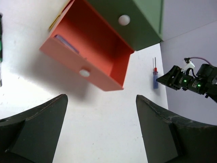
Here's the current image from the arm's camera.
Query: How far is the orange drawer at [102, 47] in front of your fingers, counting only the direction they point?
(A) 72.9 centimeters (B) 22.3 centimeters (C) 40.3 centimeters
Result: B
